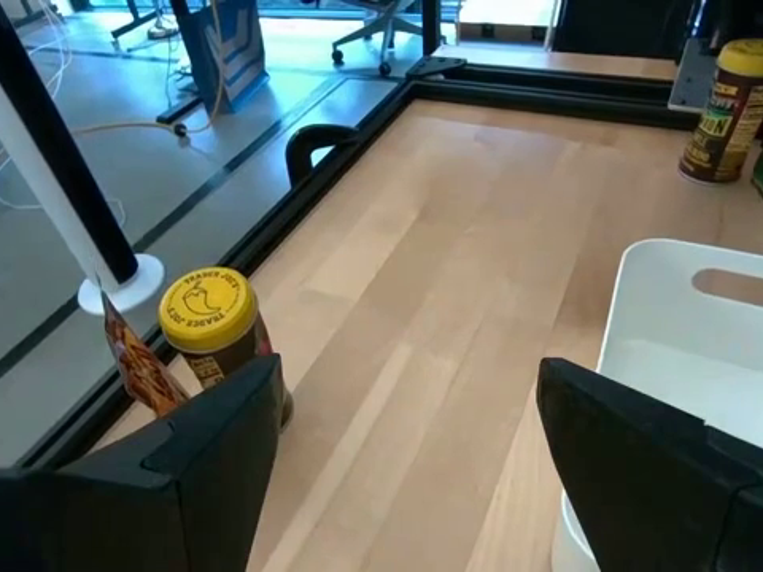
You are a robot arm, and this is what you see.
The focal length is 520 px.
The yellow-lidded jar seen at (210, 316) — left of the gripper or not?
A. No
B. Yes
B
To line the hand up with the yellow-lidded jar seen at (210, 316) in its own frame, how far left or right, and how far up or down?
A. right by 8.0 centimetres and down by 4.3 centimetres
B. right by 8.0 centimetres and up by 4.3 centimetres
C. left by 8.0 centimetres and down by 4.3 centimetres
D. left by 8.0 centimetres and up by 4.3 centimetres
C
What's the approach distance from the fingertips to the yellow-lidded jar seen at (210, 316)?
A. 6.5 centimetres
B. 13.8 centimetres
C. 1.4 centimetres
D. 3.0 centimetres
B
